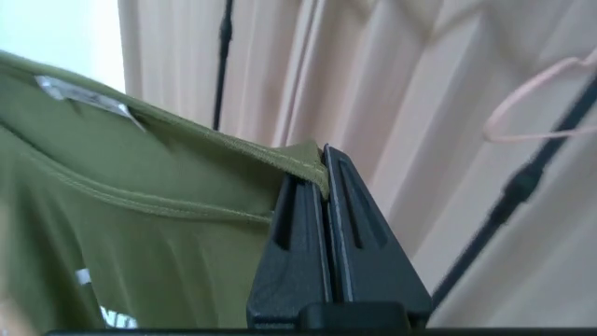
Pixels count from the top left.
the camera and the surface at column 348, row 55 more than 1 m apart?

no

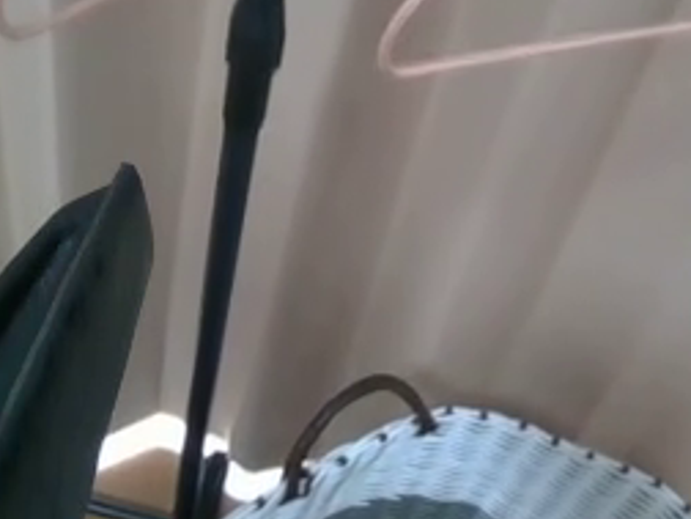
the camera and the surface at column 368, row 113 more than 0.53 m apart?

yes

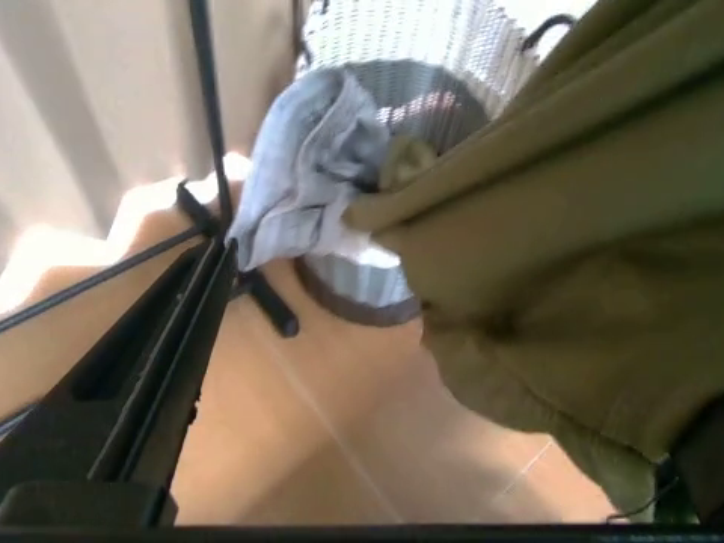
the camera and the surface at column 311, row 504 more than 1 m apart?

no

